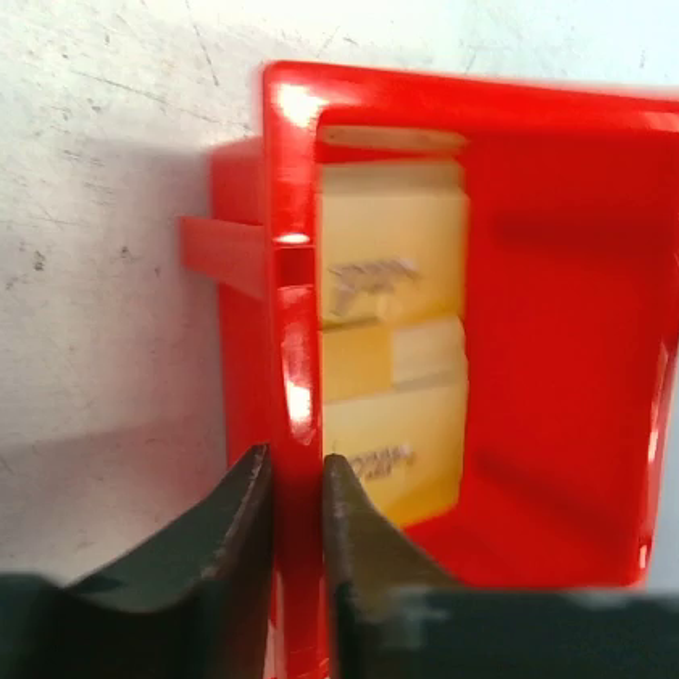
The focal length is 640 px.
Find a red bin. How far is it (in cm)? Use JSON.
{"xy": [568, 194], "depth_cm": 20.3}
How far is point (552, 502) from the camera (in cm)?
23.0
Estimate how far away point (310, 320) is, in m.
0.121
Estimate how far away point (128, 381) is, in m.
0.179
